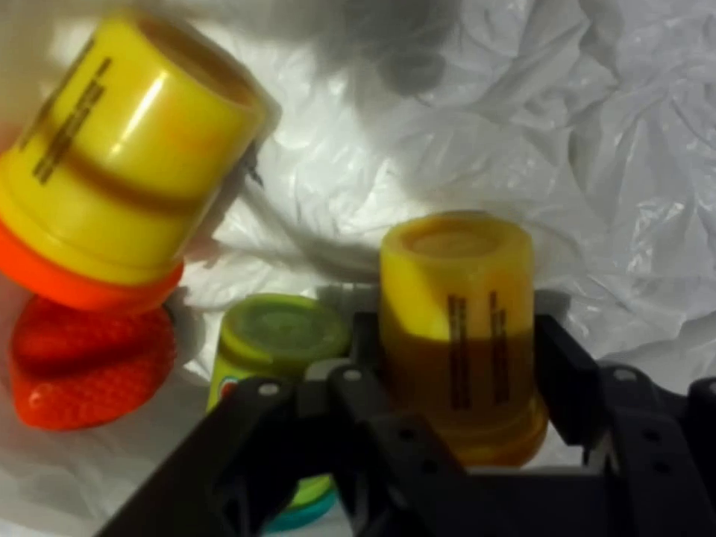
How far does the point at (385, 458) lie from the point of view of this shot?

8.9 cm

Camera-to-point at (89, 251) range?

11.6 cm

How distant is the point at (494, 85) from the point at (626, 256)?

6.5 cm

What is the depth value of the point at (591, 191)?

14.8 cm

What's the straight distance from the point at (591, 191) over to the point at (385, 458)?

9.7 cm

